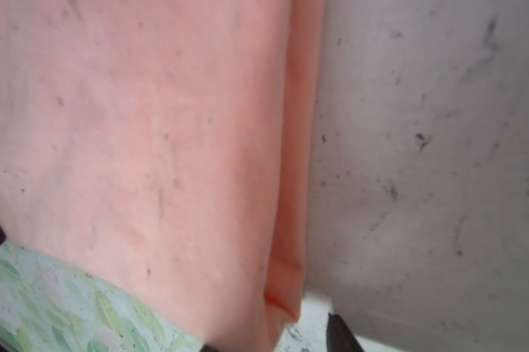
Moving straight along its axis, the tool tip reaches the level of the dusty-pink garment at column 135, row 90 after 1.8 cm.
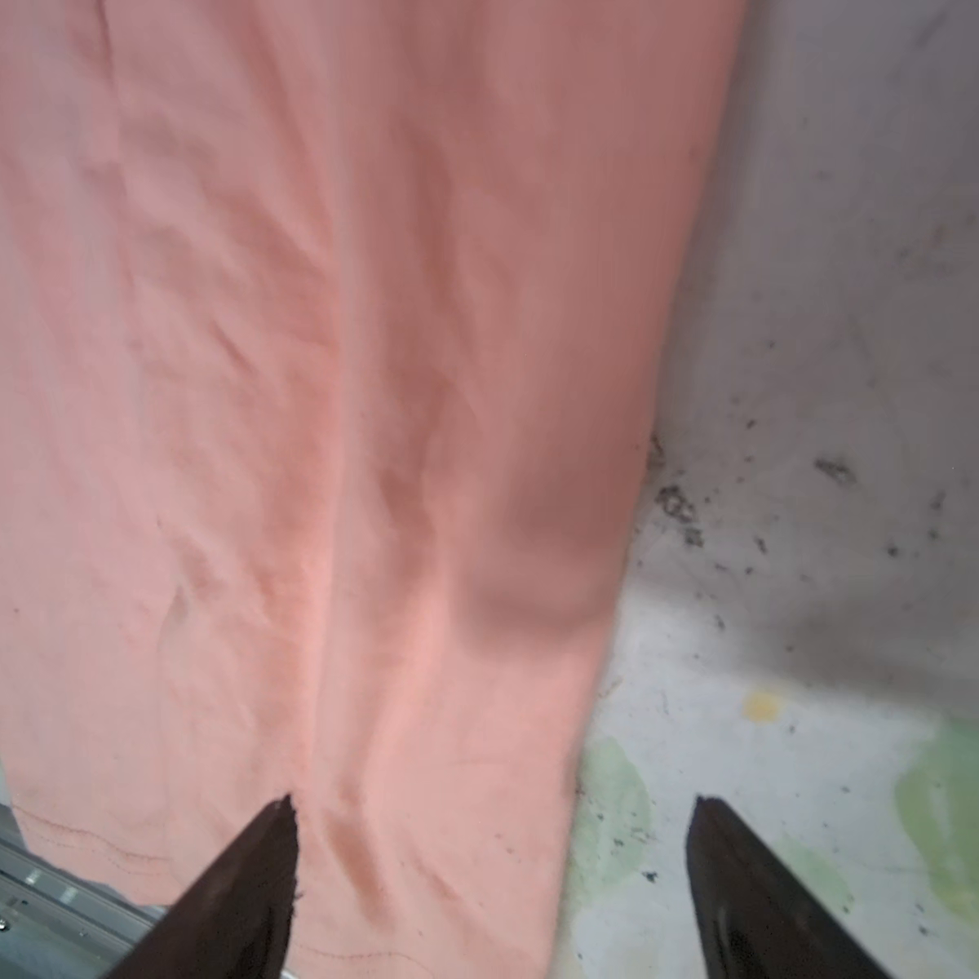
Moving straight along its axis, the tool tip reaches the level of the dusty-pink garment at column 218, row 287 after 6.6 cm.
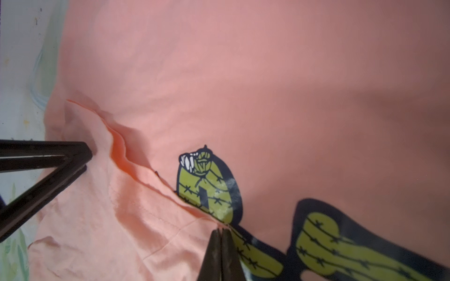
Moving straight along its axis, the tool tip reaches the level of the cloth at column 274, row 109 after 1.7 cm.
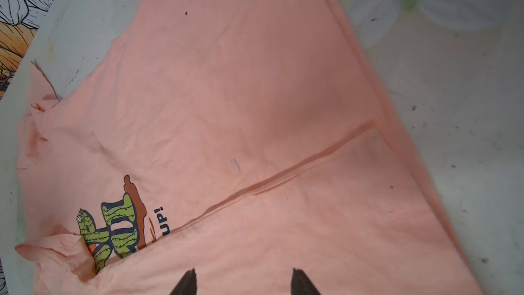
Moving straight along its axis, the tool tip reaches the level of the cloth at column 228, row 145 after 11.2 cm.
